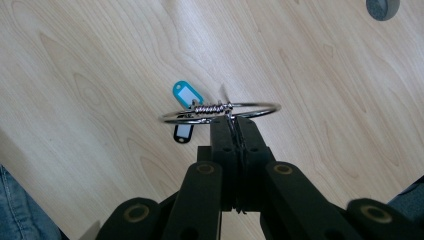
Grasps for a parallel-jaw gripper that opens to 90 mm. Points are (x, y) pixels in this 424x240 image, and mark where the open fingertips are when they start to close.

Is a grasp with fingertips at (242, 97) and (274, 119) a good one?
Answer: No

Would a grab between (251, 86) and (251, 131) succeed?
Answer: Yes

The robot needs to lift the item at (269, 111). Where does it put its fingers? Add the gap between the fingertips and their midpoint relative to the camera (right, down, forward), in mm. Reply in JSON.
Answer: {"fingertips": [[255, 94], [255, 122]], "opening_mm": 36, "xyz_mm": [56, -14, 278]}

